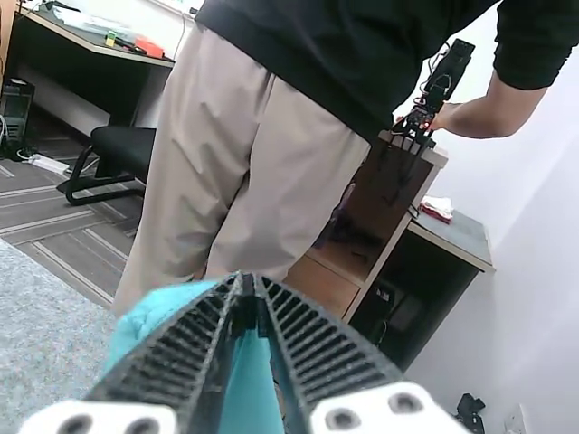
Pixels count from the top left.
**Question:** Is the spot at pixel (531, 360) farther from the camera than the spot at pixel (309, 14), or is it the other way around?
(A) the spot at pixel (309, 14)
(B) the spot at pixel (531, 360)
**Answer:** B

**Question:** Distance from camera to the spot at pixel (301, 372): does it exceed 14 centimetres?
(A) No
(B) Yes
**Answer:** A

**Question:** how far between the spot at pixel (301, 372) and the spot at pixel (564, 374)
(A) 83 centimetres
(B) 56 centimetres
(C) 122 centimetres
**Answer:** C

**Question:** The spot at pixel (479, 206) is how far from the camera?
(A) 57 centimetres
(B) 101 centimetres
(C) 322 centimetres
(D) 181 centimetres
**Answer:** B

